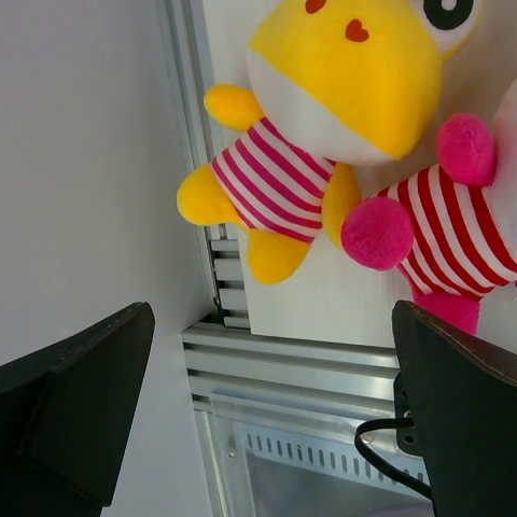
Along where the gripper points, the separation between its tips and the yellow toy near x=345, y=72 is 4.8 inches.
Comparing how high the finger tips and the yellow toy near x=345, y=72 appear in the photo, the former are lower.
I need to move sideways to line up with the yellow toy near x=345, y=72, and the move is 1.4 inches to the right.
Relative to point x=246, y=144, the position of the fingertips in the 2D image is lower.
